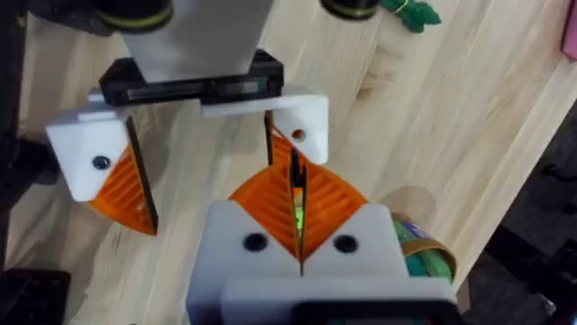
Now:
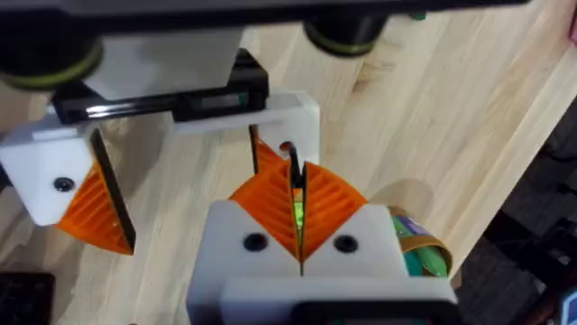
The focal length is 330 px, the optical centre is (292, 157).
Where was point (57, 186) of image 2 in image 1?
[95, 164]
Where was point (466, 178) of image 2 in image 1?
[468, 186]
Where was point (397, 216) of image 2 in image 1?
[400, 221]
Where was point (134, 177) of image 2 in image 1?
[151, 177]
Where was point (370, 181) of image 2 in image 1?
[374, 187]
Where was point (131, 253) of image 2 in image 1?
[154, 235]
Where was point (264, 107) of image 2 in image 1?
[279, 94]
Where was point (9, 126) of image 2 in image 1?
[39, 126]
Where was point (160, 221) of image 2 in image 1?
[172, 222]
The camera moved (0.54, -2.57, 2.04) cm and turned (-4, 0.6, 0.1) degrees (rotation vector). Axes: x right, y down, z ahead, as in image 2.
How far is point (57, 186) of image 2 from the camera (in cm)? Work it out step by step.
In image 1: (95, 164)
Lens distortion: small
With the camera's turn undone = (95, 164) rotated by (4, -0.6, -0.1) degrees = (90, 141)
Parallax in y = 141 − 186 = -45 px
Pixels from centre = 141 − 157 = -16 px
Depth = (focal length × move down − pixels from centre × move ahead) / parallax = (330 × (-2.57) − (-16) × 2.04) / (-45) = (-848.1 − (-32.64)) / (-45) = -815.46 / (-45) = 18.1 cm
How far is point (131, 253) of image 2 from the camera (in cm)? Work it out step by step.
In image 1: (154, 235)
Lens distortion: small
With the camera's turn undone = (154, 235) rotated by (4, -0.6, -0.1) degrees = (152, 212)
Parallax in y = 212 − 253 = -41 px
Pixels from centre = 212 − 157 = 55 px
Depth = (focal length × move down − pixels from centre × move ahead) / parallax = (330 × (-2.57) − 55 × 2.04) / (-41) = (-848.1 − 112.2) / (-41) = -960.3 / (-41) = 23.4 cm
